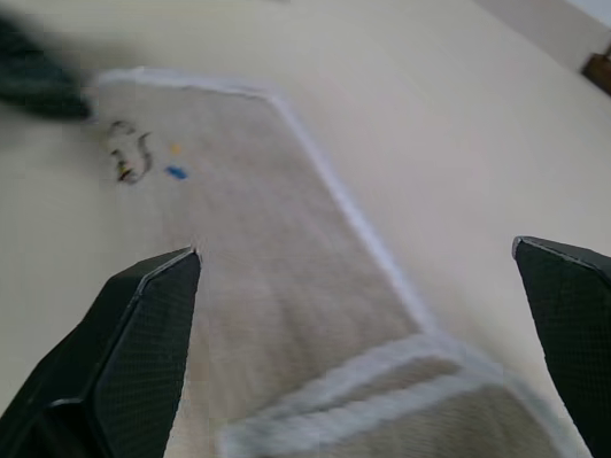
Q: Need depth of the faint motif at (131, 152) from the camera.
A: Approx. 23.8cm.
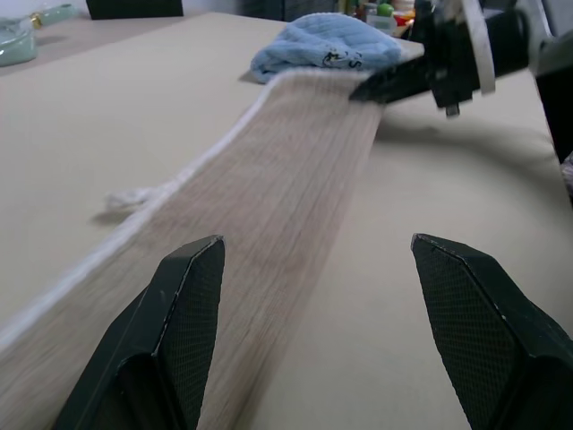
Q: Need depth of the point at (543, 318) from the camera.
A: Approx. 6.2cm.
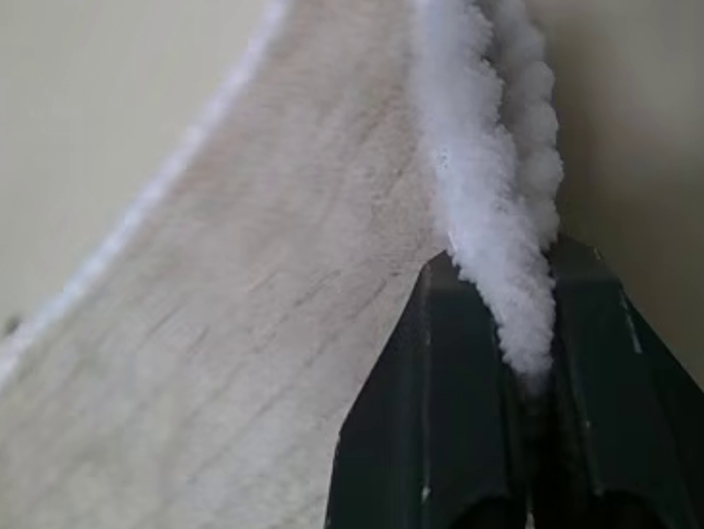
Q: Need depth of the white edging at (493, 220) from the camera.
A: Approx. 7.6cm.
